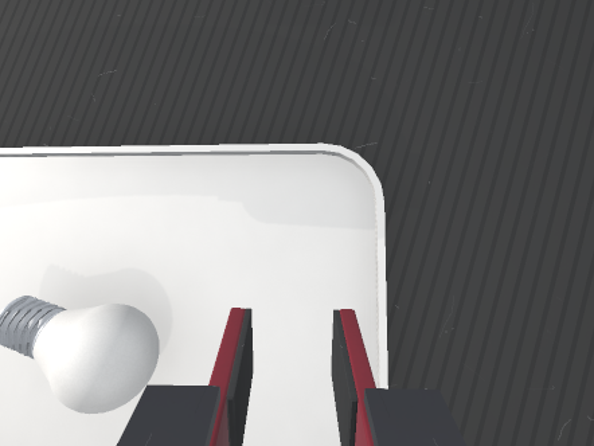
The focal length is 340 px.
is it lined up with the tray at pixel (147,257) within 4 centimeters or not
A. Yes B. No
B.
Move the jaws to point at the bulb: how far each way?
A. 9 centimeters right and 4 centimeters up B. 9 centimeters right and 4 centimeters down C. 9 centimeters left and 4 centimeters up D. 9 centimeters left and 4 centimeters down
D.
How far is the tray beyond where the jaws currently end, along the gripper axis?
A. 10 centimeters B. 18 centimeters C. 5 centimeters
A.
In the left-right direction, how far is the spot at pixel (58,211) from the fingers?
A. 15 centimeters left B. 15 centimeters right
A.
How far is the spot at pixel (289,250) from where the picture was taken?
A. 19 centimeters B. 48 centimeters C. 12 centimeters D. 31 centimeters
A.
